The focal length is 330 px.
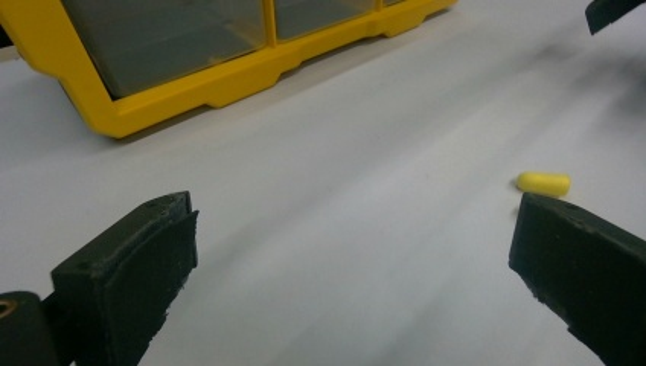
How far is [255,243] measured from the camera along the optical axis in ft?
0.535

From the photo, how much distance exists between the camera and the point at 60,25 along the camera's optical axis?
153 mm

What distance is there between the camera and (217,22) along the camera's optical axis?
0.215m

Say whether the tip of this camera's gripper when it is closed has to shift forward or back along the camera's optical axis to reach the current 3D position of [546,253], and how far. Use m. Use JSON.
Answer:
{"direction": "back", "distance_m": 0.042}

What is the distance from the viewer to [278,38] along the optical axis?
0.251 metres

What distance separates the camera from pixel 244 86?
0.242 metres

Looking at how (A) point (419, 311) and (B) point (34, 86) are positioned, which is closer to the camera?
(A) point (419, 311)

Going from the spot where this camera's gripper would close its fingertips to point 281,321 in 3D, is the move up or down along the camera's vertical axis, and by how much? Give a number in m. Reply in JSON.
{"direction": "down", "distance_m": 0.051}

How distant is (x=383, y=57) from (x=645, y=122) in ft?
0.662

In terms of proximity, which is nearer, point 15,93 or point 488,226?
point 488,226

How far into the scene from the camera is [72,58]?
6.43 inches

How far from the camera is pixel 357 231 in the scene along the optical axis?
169 mm

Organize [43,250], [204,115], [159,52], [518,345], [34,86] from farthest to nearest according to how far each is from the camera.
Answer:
[34,86], [204,115], [159,52], [43,250], [518,345]

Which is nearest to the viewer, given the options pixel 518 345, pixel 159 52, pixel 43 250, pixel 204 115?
pixel 518 345

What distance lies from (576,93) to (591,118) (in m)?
0.034

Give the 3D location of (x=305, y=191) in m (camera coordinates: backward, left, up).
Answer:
(-0.188, 0.009, -0.005)

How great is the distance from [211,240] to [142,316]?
0.328 feet

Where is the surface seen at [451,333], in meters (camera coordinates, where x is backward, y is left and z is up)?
(-0.134, -0.053, -0.062)

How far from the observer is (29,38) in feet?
0.488

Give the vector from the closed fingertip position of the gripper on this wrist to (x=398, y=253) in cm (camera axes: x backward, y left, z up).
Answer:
(-4.8, -2.7, -2.8)

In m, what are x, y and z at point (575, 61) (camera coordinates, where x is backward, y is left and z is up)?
(-0.302, -0.234, 0.111)

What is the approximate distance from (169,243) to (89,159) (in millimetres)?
170

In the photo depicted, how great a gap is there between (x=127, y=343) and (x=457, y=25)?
403 millimetres

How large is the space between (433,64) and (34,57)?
0.911ft

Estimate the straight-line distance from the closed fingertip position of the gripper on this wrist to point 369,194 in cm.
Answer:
7.6

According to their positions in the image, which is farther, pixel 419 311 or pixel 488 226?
pixel 488 226

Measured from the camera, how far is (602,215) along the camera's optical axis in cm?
17.7
